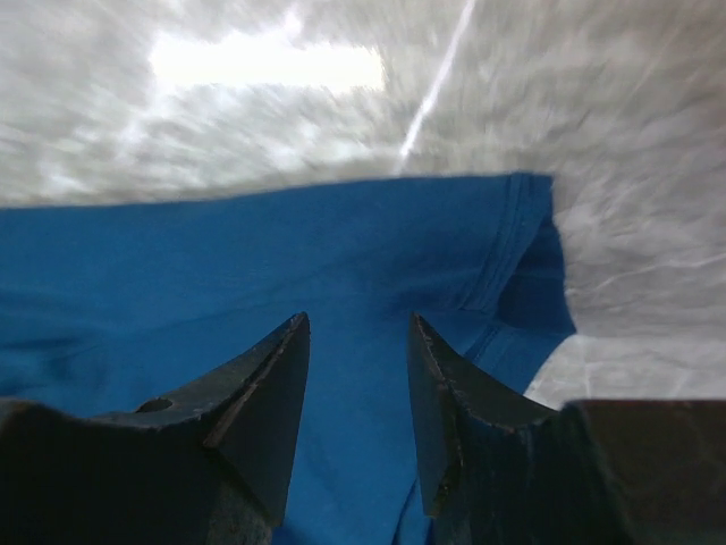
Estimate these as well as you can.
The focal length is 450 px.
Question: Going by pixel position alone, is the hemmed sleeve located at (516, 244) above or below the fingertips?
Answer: above

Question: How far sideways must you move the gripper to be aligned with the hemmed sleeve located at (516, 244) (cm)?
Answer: right by 6.1 cm

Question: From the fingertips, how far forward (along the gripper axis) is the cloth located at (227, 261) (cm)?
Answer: 5.0 cm

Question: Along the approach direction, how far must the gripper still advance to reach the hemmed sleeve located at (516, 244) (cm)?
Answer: 3.7 cm

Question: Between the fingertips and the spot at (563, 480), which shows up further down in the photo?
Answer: the spot at (563, 480)

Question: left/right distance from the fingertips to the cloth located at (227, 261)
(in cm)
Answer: left by 6.1 cm

